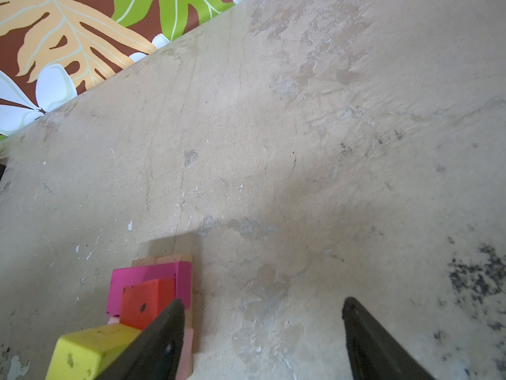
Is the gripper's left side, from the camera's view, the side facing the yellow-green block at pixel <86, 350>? Yes
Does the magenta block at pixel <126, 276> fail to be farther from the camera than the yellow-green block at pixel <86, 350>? No
